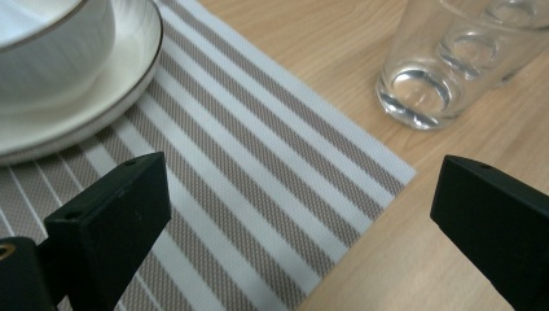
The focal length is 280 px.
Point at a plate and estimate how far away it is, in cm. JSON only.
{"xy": [122, 71], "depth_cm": 20.5}
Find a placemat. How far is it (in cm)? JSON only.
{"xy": [259, 182], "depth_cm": 17.3}
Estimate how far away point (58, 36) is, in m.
0.134
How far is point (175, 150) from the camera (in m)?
0.181
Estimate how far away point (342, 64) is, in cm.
23.1
